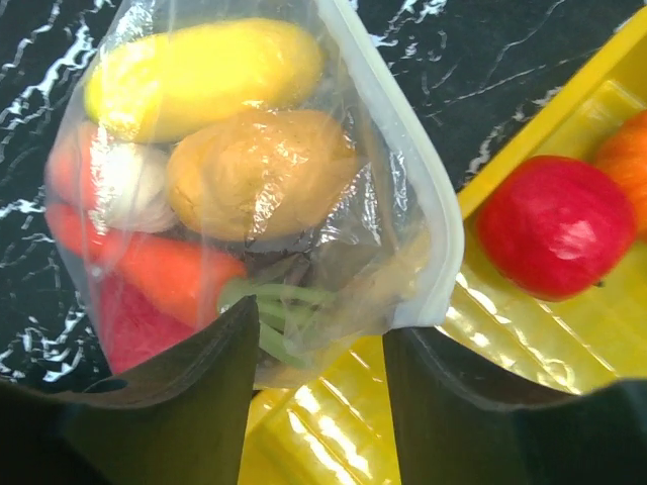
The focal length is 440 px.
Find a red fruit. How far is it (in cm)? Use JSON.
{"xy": [555, 219], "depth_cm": 21.8}
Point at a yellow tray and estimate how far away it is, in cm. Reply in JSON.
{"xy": [626, 330], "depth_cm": 27.5}
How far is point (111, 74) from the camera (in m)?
0.196
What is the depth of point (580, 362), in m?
0.277
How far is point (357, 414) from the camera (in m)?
0.290
